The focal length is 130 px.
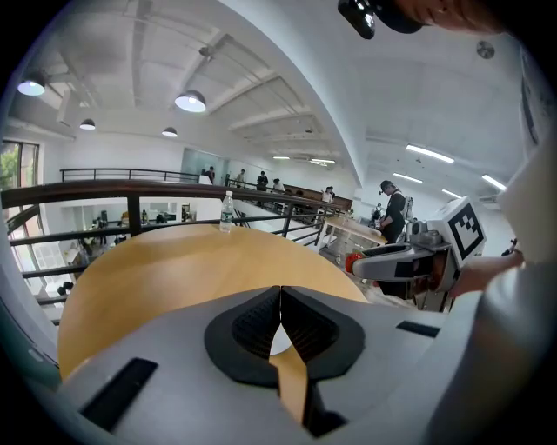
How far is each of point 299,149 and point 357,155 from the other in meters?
3.38

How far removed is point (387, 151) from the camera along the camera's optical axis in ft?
11.46

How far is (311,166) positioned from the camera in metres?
5.92

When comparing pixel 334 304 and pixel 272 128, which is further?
pixel 272 128

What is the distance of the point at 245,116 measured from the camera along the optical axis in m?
4.27

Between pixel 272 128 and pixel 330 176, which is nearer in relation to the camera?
pixel 272 128

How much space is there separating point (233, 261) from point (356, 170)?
4.15 metres

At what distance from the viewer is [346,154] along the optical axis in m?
2.48

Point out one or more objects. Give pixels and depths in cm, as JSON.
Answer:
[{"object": "plate", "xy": [280, 342], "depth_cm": 22.4}]

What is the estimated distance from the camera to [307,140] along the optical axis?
481.6 cm

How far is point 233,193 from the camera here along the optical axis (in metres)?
0.86

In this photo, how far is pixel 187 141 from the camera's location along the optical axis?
168.89 inches

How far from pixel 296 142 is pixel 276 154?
5.658ft

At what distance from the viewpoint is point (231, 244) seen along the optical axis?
0.61 meters

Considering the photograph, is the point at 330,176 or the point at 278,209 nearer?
the point at 278,209

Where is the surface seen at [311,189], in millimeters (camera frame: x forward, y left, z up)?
(5948, -1528, 1517)

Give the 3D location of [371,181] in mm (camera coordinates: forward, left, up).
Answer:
(5097, -4200, 1824)

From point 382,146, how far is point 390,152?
50.0 centimetres
